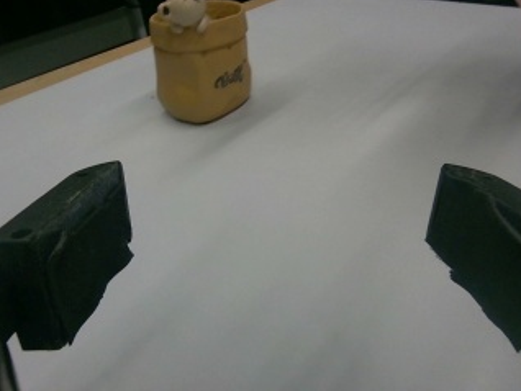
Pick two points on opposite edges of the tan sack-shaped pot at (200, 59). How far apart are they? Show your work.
Actual span: about 7.2 cm
Edges: (156, 67), (245, 56)
Span in pixels = sqrt((245 - 156)^2 + (67 - 56)^2) = 90 px
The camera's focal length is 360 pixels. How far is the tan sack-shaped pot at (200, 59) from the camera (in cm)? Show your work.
Distance = focal length * actual span / span in pixels = 360 * 7.2 / 90 = 28.8 cm
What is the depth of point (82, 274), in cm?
7.6
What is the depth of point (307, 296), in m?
0.172
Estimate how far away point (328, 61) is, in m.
0.383
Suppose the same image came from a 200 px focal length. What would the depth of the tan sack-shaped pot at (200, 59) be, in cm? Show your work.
Distance = focal length * actual span / span in pixels = 200 * 7.2 / 90 = 16.0 cm
